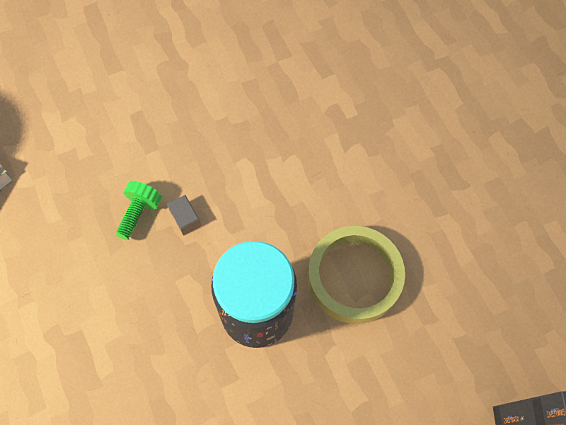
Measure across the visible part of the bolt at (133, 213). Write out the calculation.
Actual size ≈ 6.0 cm
Edges: (121, 238), (147, 185)
Size in the image = √((147 − 121)² + (238 − 185)²) = 59 px
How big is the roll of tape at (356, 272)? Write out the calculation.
Actual size ≈ 9.9 cm
Edges: (356, 226), (356, 323)
Size in the image = 323 − 226 = 97 px
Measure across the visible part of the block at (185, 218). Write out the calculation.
Actual size ≈ 3.6 cm
Edges: (176, 199), (192, 230)
Size in the image = √((192 − 176)² + (230 − 199)²) = 35 px
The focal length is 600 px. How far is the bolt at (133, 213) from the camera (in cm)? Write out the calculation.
Depth = focal length × actual size / size in the image = 600 × 6.0 / 59 = 61.0 cm
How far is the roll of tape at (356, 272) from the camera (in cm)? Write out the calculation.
Depth = focal length × actual size / size in the image = 600 × 9.9 / 97 = 61.2 cm
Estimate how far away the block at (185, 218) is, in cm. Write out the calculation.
Depth = focal length × actual size / size in the image = 600 × 3.6 / 35 = 61.7 cm
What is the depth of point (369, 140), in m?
0.688
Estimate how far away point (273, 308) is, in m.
0.487
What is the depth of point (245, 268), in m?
0.499
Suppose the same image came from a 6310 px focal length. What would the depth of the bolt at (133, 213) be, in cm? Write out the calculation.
Depth = focal length × actual size / size in the image = 6310 × 6.0 / 59 = 641.7 cm
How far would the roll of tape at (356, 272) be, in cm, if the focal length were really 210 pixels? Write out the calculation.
Depth = focal length × actual size / size in the image = 210 × 9.9 / 97 = 21.4 cm
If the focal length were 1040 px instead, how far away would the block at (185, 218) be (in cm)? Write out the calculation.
Depth = focal length × actual size / size in the image = 1040 × 3.6 / 35 = 107.0 cm
